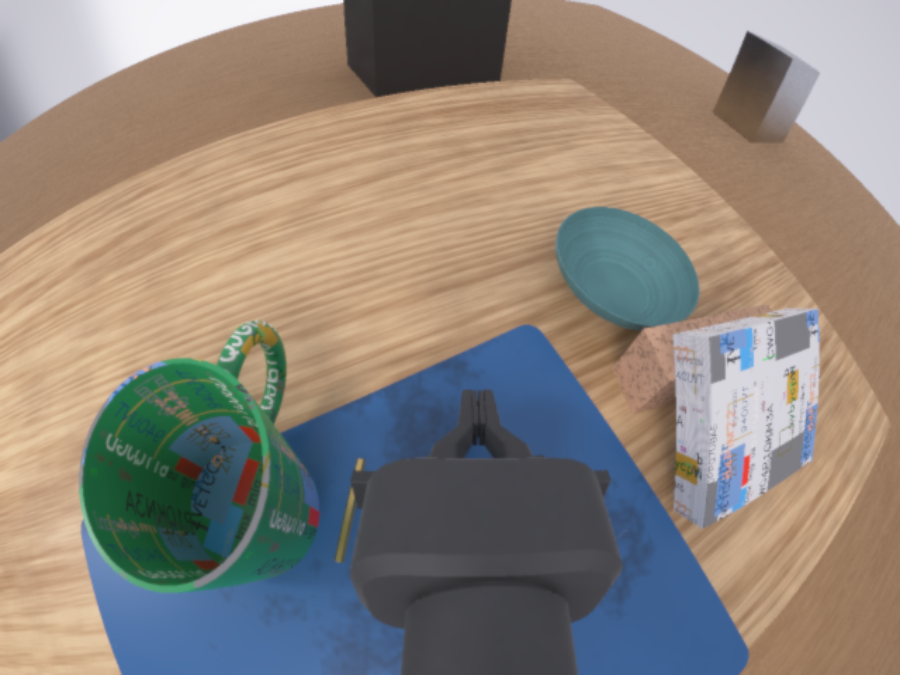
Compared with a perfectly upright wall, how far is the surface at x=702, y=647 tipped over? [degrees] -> about 90 deg
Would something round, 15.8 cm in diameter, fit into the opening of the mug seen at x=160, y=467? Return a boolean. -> false
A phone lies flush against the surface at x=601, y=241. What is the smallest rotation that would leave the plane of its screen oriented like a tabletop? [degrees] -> about 37 deg
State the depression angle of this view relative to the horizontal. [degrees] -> about 58 deg
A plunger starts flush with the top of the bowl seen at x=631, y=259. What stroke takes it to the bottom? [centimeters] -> about 2.8 cm
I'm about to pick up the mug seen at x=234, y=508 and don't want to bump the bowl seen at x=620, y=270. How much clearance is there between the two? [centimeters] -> about 15.4 cm
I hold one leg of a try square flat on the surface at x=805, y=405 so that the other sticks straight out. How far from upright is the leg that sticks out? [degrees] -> about 36 deg
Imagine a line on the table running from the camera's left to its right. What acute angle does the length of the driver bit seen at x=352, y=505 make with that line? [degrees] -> about 82 deg
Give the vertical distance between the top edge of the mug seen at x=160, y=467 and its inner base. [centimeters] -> about 7.6 cm
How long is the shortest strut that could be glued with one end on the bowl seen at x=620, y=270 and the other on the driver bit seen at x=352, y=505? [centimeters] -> about 14.4 cm
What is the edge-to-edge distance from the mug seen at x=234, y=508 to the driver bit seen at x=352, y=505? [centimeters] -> about 1.1 cm
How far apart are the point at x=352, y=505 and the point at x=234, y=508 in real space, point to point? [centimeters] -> about 6.0 cm
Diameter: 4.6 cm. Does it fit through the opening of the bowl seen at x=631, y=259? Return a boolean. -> true
